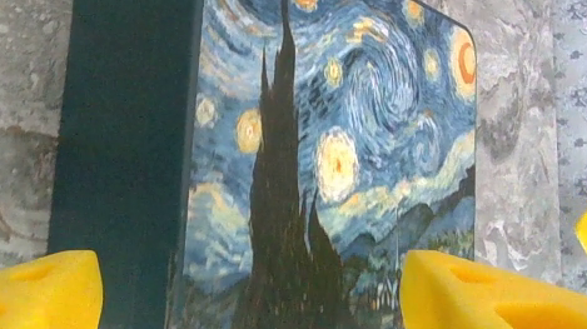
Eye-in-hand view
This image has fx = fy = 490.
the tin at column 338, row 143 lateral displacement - Right: 0.028 m.
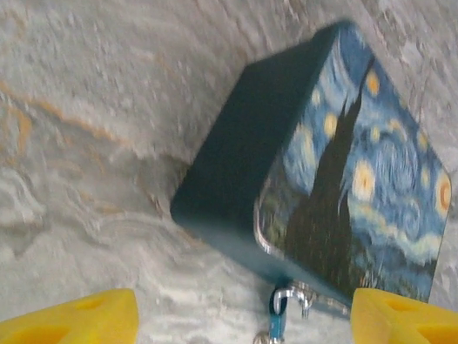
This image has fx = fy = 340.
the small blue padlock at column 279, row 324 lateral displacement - Right: 0.024 m.
